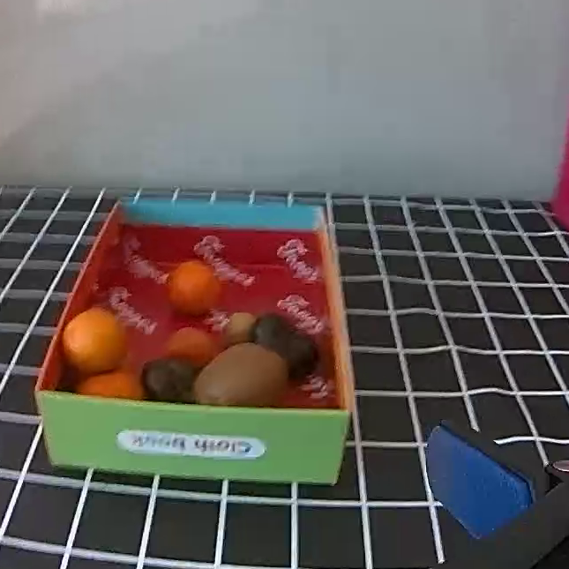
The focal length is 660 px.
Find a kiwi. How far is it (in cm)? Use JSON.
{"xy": [239, 374], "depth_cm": 36.9}
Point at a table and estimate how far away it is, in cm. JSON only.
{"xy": [478, 346], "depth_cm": 45.7}
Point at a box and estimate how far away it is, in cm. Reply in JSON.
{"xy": [197, 441], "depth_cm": 33.8}
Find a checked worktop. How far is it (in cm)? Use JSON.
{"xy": [478, 293], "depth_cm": 51.6}
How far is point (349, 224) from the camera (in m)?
0.618
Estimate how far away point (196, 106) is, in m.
0.670
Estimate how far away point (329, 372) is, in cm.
42.0
